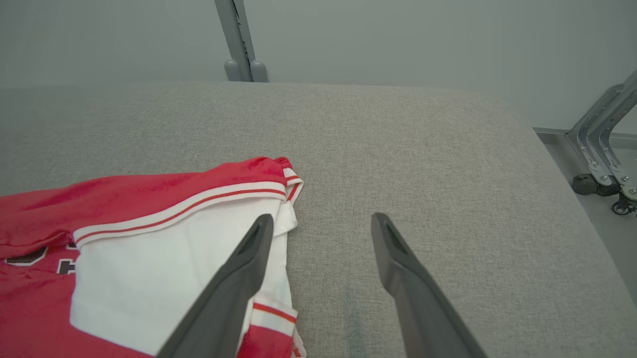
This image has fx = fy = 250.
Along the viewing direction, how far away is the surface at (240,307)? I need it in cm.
approx. 7.3 cm
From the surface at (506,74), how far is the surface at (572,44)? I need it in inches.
approx. 5.6 in
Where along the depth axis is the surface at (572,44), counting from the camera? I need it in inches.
approx. 21.1 in
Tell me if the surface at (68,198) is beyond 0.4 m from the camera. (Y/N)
N
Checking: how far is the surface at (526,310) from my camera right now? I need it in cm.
approx. 18.3 cm
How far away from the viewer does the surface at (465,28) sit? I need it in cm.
approx. 54.4 cm
